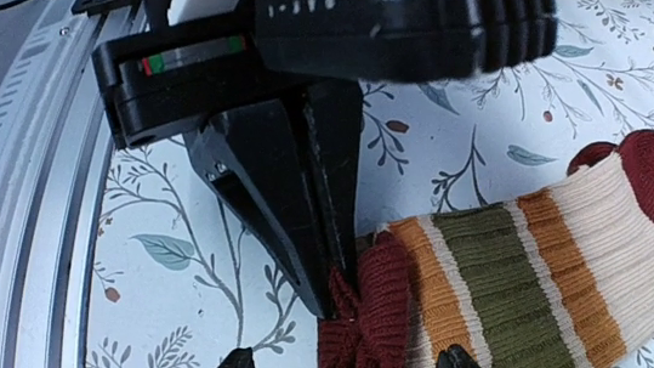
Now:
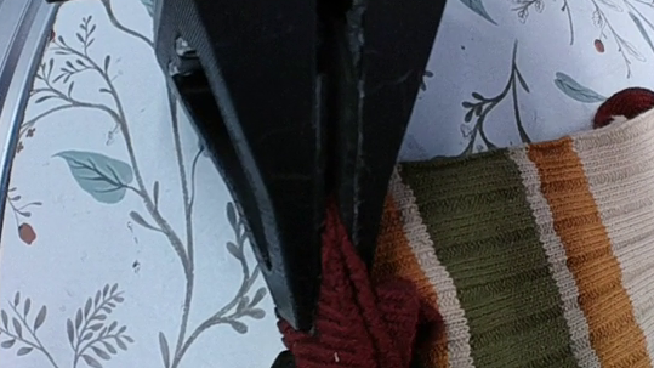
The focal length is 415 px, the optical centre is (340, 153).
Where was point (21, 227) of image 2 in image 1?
[107, 290]
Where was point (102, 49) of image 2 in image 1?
[160, 157]
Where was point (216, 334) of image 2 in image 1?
[261, 355]
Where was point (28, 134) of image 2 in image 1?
[107, 222]
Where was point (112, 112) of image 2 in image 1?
[173, 205]
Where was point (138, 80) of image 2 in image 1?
[191, 181]
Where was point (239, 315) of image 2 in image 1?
[277, 341]
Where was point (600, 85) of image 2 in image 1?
[547, 149]
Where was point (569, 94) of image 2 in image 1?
[520, 161]
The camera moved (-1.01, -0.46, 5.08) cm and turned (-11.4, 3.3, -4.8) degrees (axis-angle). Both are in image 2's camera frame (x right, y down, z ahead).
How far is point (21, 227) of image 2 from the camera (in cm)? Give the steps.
Same point in image 1: (107, 290)
Lens distortion: too large to triangulate
Depth: about 10.7 cm
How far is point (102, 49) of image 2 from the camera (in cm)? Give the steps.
Same point in image 1: (160, 157)
Lens distortion: too large to triangulate
Depth: about 13.9 cm
